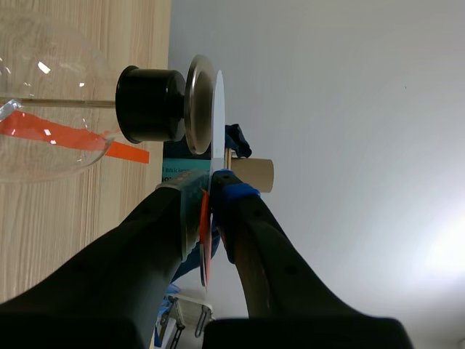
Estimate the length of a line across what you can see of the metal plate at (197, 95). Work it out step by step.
Physical size ≈ 4.6 cm
Edge pixels: (195, 152), (202, 55)
Size in pixels = √((202 − 195)² + (152 − 55)²) = 97 px
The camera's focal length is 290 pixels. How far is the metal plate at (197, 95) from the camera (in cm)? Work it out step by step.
Depth = focal length × physical size ÷ size in pixels = 290 × 4.6 ÷ 97 = 13.8 cm
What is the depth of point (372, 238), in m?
1.420
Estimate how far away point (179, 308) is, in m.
2.069
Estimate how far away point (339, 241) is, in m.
1.460
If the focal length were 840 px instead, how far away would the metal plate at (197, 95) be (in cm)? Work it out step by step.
Depth = focal length × physical size ÷ size in pixels = 840 × 4.6 ÷ 97 = 39.8 cm
